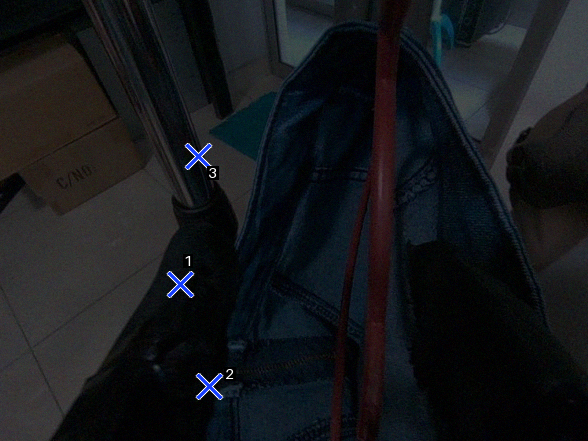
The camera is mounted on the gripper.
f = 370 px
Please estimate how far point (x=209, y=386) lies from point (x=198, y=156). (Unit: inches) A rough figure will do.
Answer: Roughly 5 in.
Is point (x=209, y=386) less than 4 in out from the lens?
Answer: Yes.
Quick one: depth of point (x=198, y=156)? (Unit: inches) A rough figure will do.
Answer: Roughly 7 in.
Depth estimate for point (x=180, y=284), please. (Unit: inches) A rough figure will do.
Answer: Roughly 3 in.
